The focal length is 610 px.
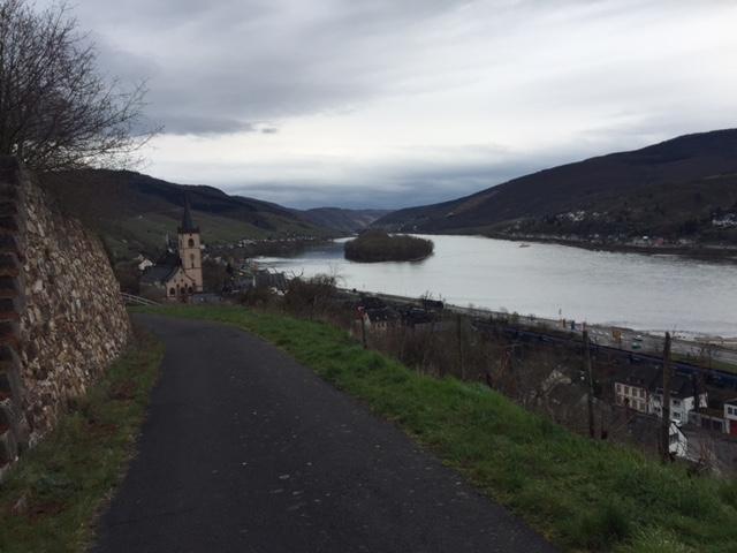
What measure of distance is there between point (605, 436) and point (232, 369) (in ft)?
21.2

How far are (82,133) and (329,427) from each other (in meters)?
6.73

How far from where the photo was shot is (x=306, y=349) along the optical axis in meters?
11.2

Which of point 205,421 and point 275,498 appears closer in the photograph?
point 275,498

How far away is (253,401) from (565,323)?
34664mm

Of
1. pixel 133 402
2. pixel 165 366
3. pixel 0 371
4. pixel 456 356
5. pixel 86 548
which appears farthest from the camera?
pixel 456 356

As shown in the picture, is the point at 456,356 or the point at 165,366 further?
the point at 456,356

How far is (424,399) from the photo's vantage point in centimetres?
704

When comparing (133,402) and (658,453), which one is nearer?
(658,453)

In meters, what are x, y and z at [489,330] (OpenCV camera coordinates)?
(6.54, 2.88, 32.88)

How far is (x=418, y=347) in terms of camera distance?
13.1m

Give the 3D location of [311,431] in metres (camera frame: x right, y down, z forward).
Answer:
(-0.59, 1.59, 6.27)

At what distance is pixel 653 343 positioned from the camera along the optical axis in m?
33.8

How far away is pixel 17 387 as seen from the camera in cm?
531

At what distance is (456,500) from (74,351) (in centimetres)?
551

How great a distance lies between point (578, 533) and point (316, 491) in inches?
76.9

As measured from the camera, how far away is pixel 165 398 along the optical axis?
8.34m

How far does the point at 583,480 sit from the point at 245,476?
268cm

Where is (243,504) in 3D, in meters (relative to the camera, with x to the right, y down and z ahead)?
(-0.93, 1.68, 4.52)

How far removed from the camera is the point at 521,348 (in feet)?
86.3

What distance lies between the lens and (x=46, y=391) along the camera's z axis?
619 cm

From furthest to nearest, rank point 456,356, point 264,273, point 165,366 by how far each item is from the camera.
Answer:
point 264,273 → point 456,356 → point 165,366

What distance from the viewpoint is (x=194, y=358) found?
38.0 feet
